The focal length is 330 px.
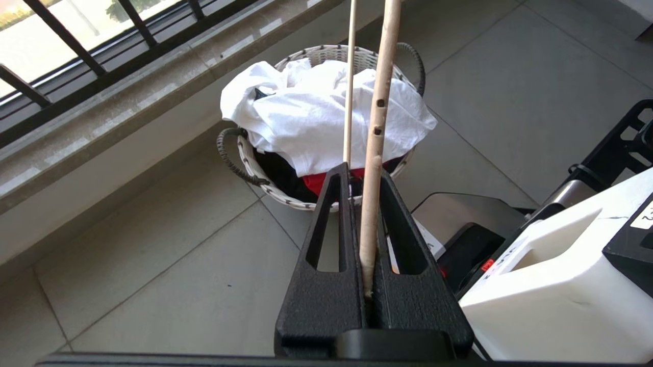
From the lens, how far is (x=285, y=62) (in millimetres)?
742

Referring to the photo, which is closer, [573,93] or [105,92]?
[105,92]

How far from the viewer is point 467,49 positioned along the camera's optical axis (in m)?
1.178

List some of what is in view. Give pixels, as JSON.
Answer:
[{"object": "hanger", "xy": [380, 101]}]

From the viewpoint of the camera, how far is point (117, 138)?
30.84 inches

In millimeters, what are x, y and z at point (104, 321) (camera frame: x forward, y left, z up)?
(880, 586, -358)

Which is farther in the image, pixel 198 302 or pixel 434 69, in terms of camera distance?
pixel 434 69

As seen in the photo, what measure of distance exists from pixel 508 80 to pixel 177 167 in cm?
112.5

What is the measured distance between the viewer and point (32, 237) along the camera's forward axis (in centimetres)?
86.2

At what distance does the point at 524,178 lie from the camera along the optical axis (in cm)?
100.5

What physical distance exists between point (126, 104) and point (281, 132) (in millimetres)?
427

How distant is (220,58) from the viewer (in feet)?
2.719

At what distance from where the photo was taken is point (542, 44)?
1183 mm

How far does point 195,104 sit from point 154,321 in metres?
0.587

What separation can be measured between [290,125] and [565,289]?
0.491 m

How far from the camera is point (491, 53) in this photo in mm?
1172

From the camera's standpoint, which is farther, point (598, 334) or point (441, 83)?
point (441, 83)

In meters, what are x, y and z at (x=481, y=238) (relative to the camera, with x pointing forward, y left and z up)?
(0.689, -0.324, -0.108)
